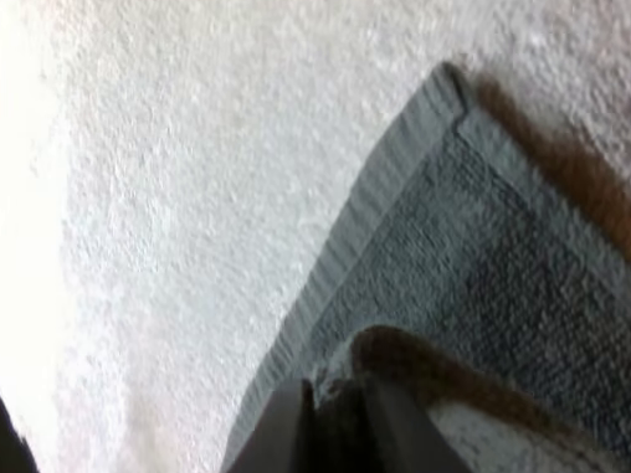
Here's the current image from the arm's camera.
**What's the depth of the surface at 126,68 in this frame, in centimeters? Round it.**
32

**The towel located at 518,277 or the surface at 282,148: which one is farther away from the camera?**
surface at 282,148

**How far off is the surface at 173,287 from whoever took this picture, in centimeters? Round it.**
34

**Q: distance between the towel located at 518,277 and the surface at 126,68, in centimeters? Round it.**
21

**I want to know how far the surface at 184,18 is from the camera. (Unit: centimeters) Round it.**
28

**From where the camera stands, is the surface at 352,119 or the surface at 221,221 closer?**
surface at 352,119

